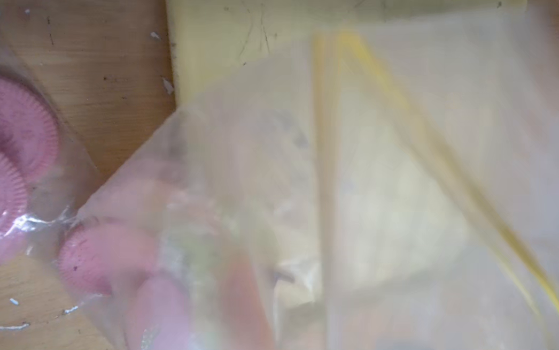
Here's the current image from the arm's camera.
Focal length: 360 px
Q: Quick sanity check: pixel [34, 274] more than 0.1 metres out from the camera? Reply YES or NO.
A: YES.
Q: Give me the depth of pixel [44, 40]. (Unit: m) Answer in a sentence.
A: The range from the camera to pixel [44, 40] is 0.159 metres.
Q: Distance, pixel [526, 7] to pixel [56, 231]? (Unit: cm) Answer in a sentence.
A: The actual distance between pixel [526, 7] and pixel [56, 231] is close to 32.2 centimetres.
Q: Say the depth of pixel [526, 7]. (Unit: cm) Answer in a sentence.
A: In this image, the depth of pixel [526, 7] is roughly 24.8 centimetres.
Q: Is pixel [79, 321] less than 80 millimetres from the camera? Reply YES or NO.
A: NO.
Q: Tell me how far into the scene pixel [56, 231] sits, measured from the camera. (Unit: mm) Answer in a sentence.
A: Pixel [56, 231] sits 178 millimetres from the camera.
